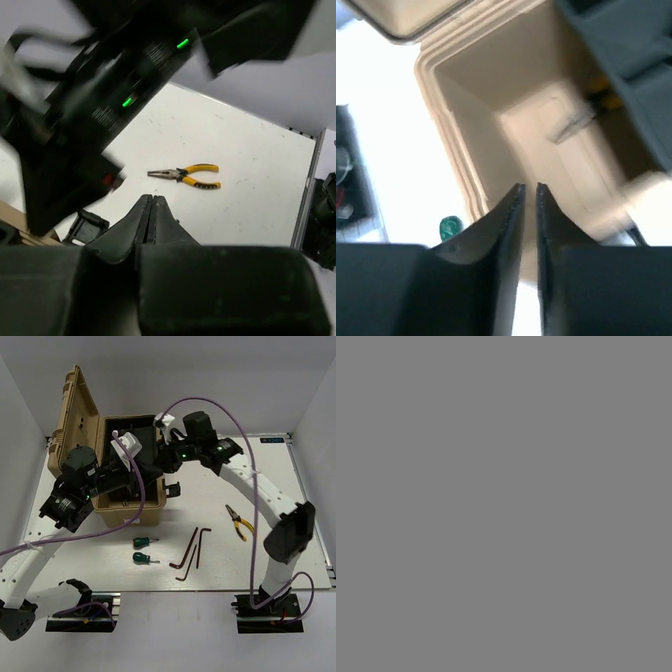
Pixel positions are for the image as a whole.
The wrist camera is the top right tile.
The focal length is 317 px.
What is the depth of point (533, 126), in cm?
44.8
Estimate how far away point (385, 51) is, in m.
0.543
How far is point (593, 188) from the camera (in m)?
0.411
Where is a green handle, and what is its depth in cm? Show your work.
Location: (450, 227)
Edge pixels: (439, 232), (461, 221)
Size in the image = √((461 − 439)² + (232 − 221)²) = 25 px
Physical size ≈ 3.3 cm
Distance from the camera = focal length × physical size ÷ size in the image = 317 × 3.3 ÷ 25 = 41.8 cm
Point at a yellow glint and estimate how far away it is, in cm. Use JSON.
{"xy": [604, 96], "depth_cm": 42.3}
